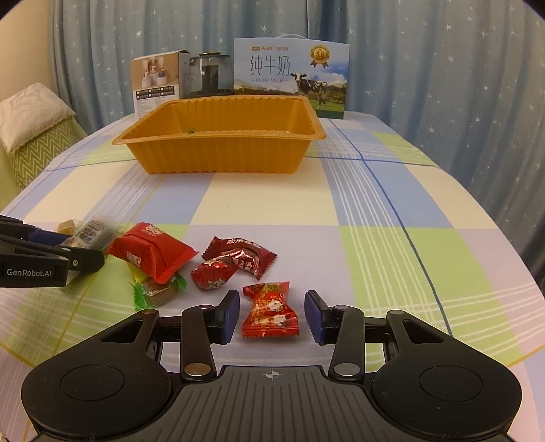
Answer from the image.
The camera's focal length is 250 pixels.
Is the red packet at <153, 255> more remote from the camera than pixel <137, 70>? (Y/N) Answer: N
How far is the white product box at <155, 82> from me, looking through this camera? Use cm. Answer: 52 centimetres, roughly.
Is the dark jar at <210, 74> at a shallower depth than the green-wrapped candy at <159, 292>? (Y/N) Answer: N
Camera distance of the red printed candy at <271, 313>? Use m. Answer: Close to 0.15 metres.
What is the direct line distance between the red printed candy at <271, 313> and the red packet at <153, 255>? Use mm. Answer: I get 90 millimetres.
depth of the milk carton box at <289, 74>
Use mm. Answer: 523 millimetres, roughly.
